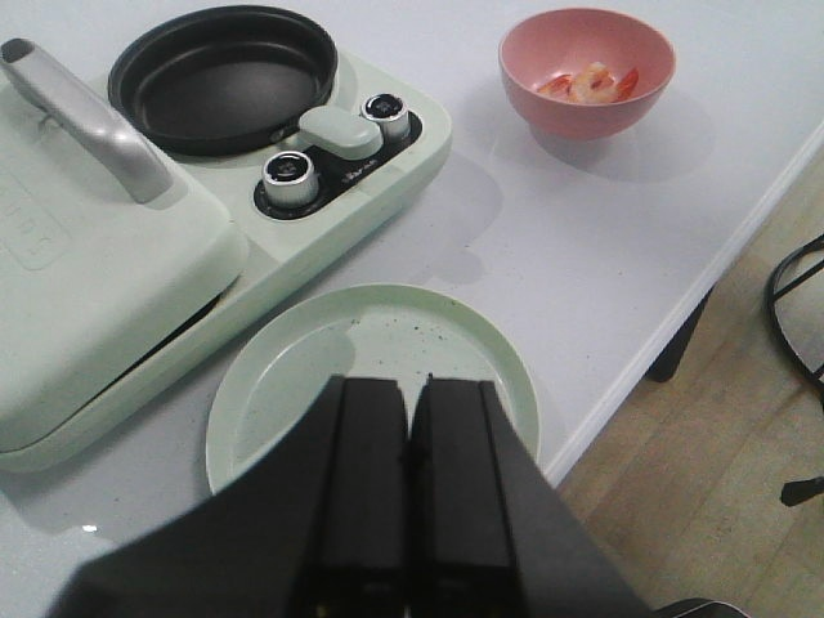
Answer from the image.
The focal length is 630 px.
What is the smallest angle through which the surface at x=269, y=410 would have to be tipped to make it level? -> 2 degrees
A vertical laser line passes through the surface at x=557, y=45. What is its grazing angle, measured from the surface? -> 23 degrees
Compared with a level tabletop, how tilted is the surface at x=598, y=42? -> 62 degrees
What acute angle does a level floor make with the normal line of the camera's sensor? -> 55 degrees
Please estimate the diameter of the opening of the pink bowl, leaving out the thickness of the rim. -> 128 mm
